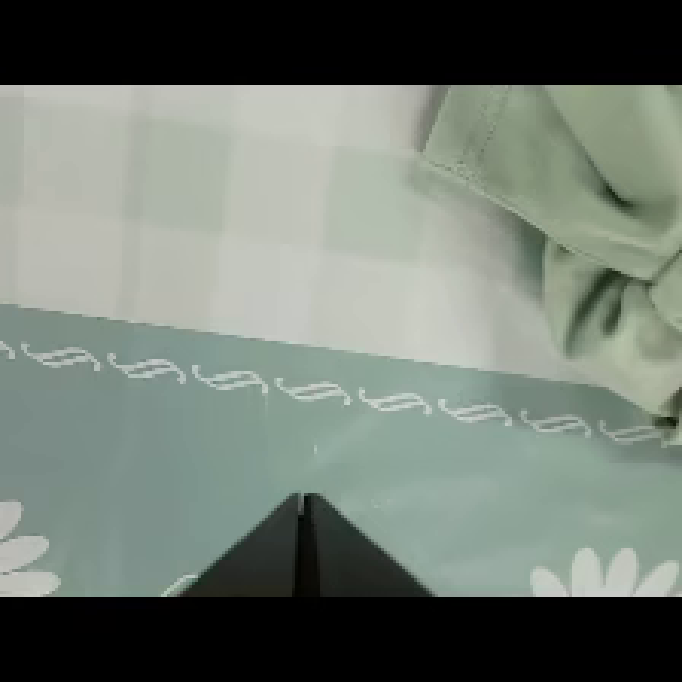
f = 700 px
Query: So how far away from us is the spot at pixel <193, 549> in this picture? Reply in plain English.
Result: Looking through the camera, the spot at pixel <193, 549> is about 33 centimeters away.
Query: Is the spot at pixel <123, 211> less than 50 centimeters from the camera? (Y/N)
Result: Y.
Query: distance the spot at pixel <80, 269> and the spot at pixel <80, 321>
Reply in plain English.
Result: Straight-line distance, the spot at pixel <80, 269> to the spot at pixel <80, 321>: 2 centimeters.
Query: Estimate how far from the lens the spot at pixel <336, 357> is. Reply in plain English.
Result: The picture puts the spot at pixel <336, 357> at a depth of 31 centimeters.
